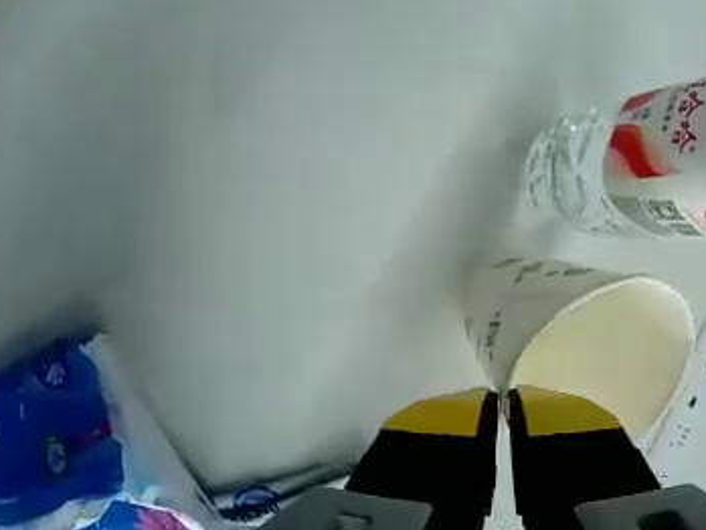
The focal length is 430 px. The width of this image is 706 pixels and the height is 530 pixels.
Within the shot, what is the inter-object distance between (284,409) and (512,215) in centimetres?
15.1

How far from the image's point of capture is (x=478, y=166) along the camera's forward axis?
0.665 feet

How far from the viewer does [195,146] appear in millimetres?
176

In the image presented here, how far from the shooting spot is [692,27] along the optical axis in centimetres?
22.8

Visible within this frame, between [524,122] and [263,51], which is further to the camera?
[524,122]

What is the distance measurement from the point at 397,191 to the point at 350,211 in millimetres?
24

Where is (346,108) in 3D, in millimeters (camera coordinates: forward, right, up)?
(187, -5, 70)

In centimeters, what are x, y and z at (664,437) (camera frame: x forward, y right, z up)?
(26.0, 23.3, -15.4)

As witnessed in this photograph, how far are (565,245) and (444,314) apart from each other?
0.082m

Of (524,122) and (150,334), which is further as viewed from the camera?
(524,122)

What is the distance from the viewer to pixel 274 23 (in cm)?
17.5

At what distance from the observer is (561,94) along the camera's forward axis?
208 millimetres

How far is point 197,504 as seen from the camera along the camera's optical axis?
18.6 centimetres

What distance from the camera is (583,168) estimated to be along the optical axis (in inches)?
5.99

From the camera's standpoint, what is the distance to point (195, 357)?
186 mm

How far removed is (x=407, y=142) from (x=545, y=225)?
8.9 centimetres

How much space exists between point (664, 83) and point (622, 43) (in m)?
0.050

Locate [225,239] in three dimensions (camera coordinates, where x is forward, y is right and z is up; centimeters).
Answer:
(18.3, -5.7, 0.9)

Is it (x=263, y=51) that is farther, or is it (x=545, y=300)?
(x=263, y=51)

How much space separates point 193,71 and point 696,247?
34.8 cm

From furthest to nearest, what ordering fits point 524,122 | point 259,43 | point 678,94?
point 524,122 → point 259,43 → point 678,94

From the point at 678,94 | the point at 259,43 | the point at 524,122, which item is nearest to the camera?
the point at 678,94

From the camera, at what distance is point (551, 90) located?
0.206 m
